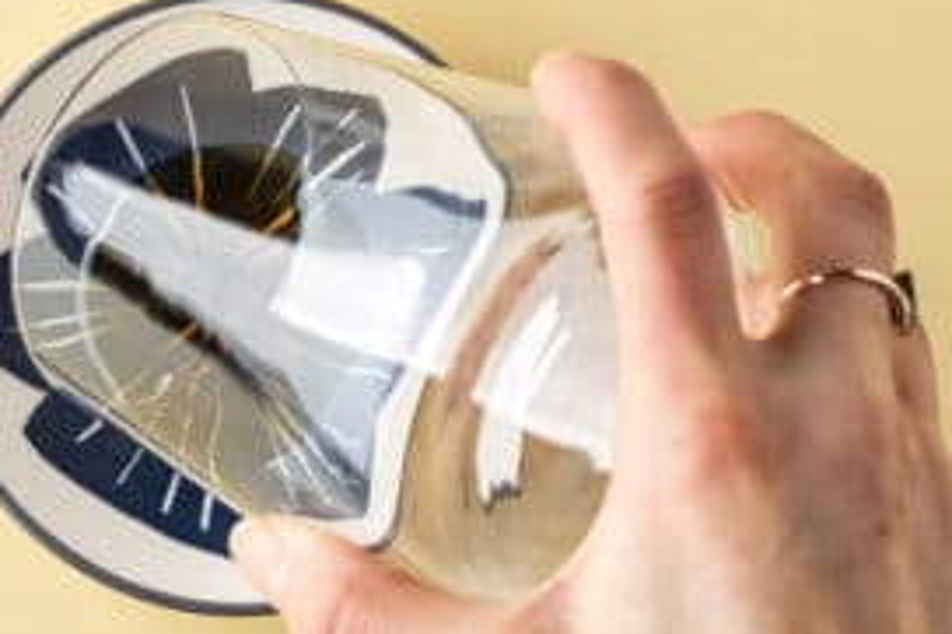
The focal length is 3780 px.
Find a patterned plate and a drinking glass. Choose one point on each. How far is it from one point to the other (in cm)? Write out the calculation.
Patterned plate: at (43, 418), depth ≈ 72.2 cm
Drinking glass: at (334, 292), depth ≈ 58.9 cm
Offset across the image ≈ 6.1 cm
Depth offset = 72.2 - 58.9 = 13.3 cm
Total distance = √(offset across the image² + depth offset²) = √(6.1² + 13.3²) = 14.6 cm
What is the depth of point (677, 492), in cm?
53.2
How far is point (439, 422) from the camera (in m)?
0.580
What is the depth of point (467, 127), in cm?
60.5
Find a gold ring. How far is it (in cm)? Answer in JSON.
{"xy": [869, 278], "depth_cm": 56.0}
